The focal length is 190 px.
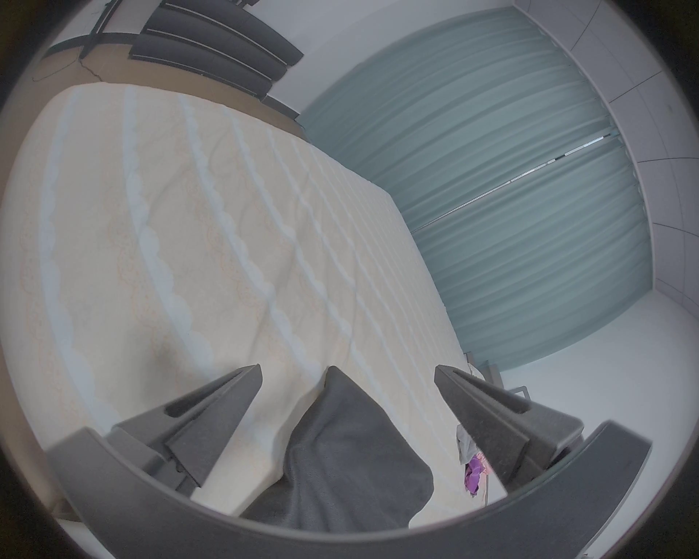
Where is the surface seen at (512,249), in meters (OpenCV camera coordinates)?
(1.304, -0.247, 1.200)

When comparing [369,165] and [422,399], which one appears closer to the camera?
[422,399]

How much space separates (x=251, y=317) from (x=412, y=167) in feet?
5.373

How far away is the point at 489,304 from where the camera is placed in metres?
1.403

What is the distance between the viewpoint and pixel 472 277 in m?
1.408

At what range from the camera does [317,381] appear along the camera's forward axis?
0.173 m

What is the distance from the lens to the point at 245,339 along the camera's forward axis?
13.3 centimetres

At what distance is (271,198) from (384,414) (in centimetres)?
30.8

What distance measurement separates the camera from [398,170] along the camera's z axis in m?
1.398

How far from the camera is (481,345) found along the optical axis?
1536 millimetres

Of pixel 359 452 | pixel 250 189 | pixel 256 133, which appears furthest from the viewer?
pixel 256 133

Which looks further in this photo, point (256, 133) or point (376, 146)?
point (376, 146)

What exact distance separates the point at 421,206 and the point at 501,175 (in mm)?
692

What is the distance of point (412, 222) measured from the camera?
1.483m

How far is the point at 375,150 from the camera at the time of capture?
141.9cm

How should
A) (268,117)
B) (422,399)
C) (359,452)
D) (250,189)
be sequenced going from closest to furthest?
(359,452) < (250,189) < (422,399) < (268,117)

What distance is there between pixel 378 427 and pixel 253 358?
0.539 ft

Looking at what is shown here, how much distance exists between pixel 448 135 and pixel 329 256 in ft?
5.300

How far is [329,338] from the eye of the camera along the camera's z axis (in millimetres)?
212

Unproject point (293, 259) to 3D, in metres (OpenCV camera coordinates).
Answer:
(-0.064, -0.024, 0.214)

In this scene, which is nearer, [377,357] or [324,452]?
[324,452]

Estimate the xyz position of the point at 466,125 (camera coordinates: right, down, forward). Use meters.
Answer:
(0.916, -1.207, 1.057)

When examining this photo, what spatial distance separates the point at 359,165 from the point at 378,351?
166.9 cm
